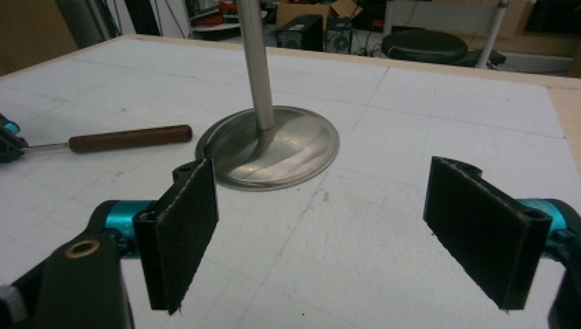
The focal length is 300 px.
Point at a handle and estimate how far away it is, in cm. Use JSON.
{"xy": [176, 133], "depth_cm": 31.1}
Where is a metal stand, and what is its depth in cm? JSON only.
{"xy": [272, 145], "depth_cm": 28.9}
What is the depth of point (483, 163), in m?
0.27
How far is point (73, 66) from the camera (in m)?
0.55
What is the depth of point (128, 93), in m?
0.43
